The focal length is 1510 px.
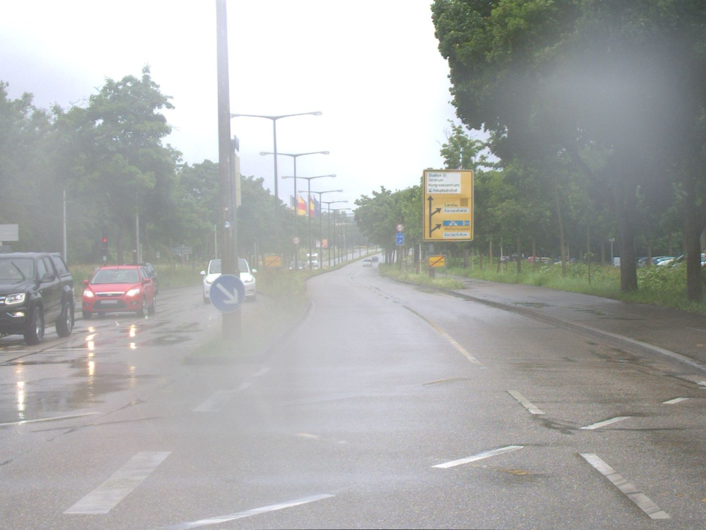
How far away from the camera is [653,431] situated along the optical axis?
1344 centimetres

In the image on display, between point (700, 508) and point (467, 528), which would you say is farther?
point (700, 508)

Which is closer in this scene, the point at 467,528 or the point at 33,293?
the point at 467,528

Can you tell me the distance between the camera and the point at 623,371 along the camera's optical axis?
72.0 ft

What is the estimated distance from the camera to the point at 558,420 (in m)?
14.3

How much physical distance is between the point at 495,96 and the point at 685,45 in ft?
56.0

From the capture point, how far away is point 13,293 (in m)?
28.9

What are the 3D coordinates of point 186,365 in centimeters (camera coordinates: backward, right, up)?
(-2172, -239, -143)

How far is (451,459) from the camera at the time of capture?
11576 mm

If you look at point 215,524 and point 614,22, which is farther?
point 614,22

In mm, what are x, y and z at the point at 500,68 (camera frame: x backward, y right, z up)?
(-46941, 4587, 6076)

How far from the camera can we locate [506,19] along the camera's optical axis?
48.9 metres

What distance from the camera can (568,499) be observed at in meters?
9.36

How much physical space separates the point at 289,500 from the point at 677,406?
24.9 ft

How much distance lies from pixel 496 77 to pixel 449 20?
12.4 feet

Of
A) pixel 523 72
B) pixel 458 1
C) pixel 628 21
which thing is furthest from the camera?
pixel 458 1

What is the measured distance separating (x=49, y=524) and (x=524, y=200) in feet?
212

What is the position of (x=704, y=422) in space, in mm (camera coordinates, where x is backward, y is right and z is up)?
(-14340, 3336, -1485)

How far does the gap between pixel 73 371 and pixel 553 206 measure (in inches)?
1950

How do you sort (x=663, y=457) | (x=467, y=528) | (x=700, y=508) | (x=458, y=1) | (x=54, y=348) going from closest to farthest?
1. (x=467, y=528)
2. (x=700, y=508)
3. (x=663, y=457)
4. (x=54, y=348)
5. (x=458, y=1)

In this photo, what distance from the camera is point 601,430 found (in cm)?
1355

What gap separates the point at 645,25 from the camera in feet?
96.1

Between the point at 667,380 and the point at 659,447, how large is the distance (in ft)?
26.1
